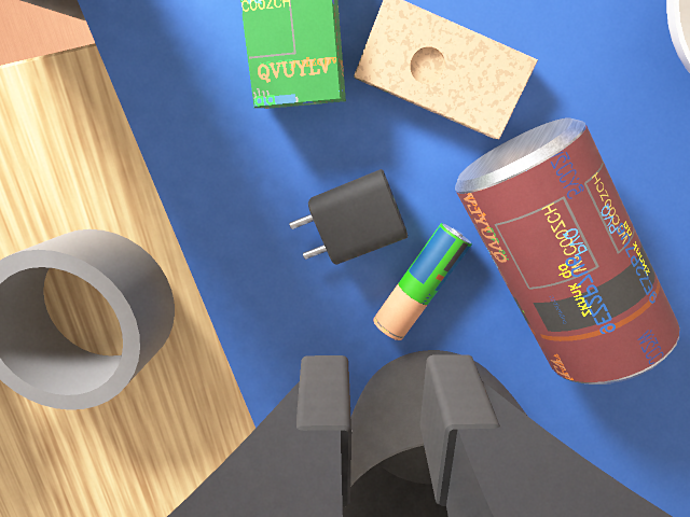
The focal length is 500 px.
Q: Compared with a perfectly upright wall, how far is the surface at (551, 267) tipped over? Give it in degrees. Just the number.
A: 66
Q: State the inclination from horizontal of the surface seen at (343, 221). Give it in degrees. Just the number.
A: 0
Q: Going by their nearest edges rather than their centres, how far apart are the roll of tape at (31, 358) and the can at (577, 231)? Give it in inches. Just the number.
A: 7.1
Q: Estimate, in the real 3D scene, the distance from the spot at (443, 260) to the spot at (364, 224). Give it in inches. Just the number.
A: 1.9
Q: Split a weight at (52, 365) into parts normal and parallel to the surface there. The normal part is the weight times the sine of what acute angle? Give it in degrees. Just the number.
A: 0
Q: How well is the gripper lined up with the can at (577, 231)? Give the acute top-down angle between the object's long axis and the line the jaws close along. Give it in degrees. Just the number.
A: 59
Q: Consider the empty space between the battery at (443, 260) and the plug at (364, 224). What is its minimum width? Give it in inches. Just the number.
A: 0.5
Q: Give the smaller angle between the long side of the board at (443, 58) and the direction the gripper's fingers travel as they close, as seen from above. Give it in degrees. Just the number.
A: 22
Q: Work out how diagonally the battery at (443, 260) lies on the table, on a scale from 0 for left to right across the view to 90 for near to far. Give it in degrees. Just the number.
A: 58
